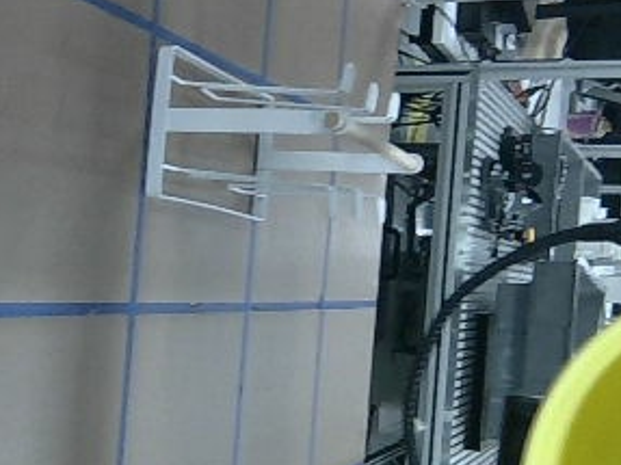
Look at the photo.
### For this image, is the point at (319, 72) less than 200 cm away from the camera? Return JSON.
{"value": true}

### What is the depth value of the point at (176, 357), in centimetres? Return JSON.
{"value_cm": 93.2}

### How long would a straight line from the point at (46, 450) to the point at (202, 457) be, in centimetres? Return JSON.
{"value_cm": 27.3}

